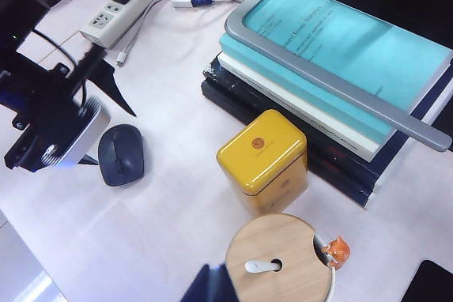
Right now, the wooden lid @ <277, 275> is 27.3 cm from the gripper tips.
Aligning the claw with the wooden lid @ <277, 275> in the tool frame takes 3.5 cm to the right and 21.8 cm down.
